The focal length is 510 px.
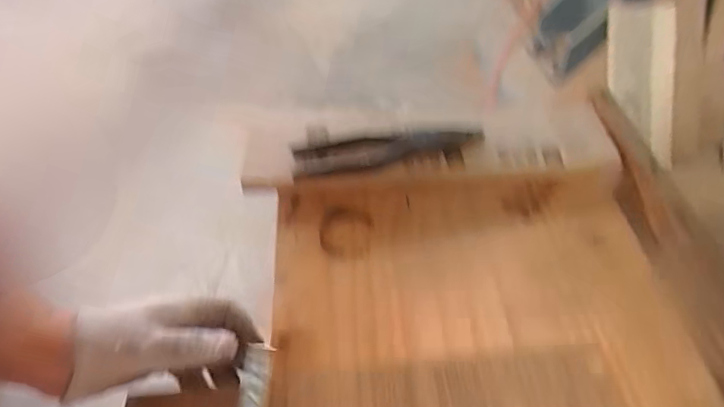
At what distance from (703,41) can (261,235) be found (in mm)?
1470

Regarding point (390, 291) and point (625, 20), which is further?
point (625, 20)

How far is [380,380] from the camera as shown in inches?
14.23

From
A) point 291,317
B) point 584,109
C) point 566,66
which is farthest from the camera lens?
point 566,66

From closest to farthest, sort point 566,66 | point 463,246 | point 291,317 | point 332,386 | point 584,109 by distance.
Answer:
point 332,386 < point 291,317 < point 463,246 < point 584,109 < point 566,66

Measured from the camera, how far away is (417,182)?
498mm

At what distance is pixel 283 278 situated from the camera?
1.428ft

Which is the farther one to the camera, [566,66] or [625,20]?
[566,66]

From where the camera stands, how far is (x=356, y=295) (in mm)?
418

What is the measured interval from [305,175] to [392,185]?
0.086 meters

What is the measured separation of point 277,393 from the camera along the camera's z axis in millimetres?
362

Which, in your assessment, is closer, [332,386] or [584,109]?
[332,386]

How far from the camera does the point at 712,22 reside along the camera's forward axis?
1269 millimetres

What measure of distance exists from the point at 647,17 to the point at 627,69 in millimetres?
116

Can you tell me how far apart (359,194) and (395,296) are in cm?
11.7

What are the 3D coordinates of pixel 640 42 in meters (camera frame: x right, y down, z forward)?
(0.641, -0.371, 1.180)

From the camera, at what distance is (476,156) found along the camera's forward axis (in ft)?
1.653

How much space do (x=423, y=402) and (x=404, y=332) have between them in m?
0.057

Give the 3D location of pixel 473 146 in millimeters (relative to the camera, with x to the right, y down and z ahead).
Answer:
(110, -57, 508)

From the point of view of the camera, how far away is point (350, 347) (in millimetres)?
381

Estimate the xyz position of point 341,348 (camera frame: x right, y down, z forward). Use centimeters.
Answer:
(-1.5, 10.9, 38.1)

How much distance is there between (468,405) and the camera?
34.2cm

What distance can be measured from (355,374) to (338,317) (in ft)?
0.177
